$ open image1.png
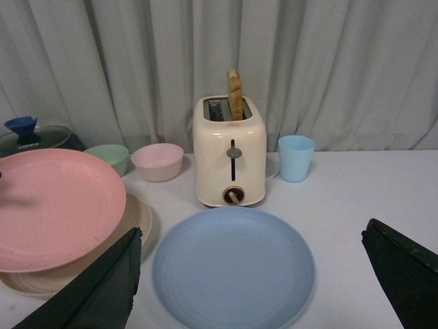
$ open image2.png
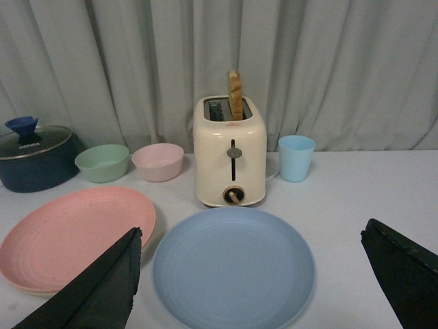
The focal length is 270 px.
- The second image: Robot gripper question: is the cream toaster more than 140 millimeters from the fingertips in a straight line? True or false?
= true
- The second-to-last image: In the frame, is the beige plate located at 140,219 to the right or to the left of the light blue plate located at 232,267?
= left
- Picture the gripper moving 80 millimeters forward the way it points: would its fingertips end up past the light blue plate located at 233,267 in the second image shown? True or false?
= false
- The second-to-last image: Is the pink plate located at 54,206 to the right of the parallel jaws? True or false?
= false
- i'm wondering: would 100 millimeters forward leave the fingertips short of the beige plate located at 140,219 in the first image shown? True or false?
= true
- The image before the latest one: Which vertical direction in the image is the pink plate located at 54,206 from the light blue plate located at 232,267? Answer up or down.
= up
